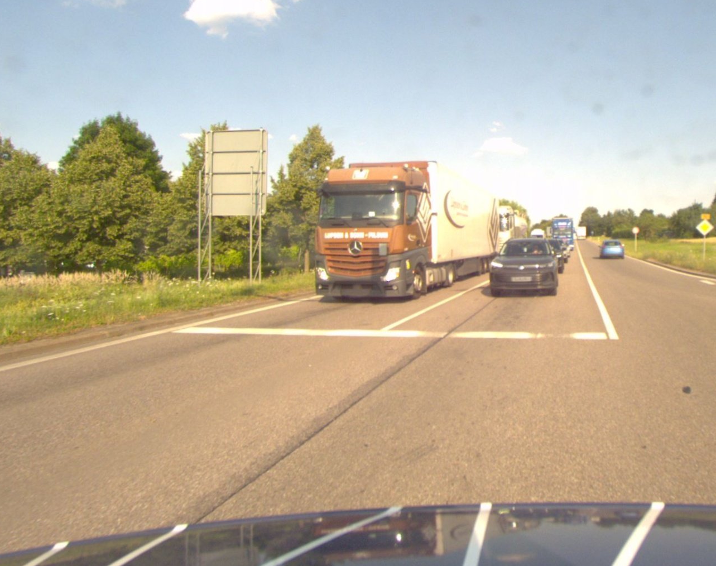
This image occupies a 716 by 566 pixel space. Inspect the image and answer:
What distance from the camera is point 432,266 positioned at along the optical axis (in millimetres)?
15225

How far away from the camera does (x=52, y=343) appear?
9.76m

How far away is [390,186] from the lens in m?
12.8

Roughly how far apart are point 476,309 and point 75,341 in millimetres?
7714

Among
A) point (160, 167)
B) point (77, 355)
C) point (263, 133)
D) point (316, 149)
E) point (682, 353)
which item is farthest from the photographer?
point (160, 167)

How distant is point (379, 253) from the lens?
12780 millimetres

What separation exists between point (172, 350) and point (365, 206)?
24.0ft

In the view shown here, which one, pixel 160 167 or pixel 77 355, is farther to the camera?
pixel 160 167

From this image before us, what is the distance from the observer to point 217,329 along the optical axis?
1118 centimetres

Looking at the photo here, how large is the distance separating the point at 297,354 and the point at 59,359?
11.7 ft

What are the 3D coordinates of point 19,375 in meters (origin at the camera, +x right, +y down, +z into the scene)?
(-4.31, 1.20, 8.28)

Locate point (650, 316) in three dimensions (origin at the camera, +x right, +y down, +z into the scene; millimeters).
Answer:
(6042, 741, 9463)

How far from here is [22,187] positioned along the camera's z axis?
3508 cm

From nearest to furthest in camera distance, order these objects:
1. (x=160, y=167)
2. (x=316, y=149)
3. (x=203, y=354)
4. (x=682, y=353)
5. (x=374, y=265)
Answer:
(x=682, y=353)
(x=203, y=354)
(x=374, y=265)
(x=316, y=149)
(x=160, y=167)

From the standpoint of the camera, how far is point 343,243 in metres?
13.1

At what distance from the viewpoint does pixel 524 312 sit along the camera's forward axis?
36.0 feet

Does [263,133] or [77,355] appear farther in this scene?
[263,133]

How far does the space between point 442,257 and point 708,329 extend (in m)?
8.79

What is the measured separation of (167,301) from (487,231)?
14.8 m

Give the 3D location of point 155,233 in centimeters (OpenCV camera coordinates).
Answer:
(-1063, -286, 3199)

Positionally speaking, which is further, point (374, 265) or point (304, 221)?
point (304, 221)

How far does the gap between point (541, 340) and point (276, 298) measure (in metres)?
8.95

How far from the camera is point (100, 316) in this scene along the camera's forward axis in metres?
12.0
